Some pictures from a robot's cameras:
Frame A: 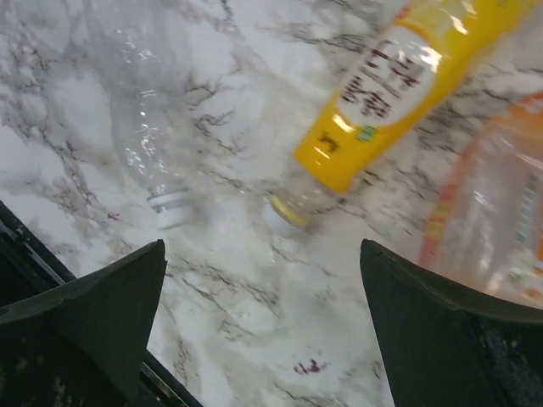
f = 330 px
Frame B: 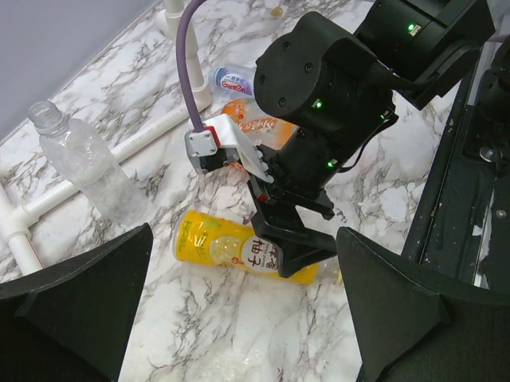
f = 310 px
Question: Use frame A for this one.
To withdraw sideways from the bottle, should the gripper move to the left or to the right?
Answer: left

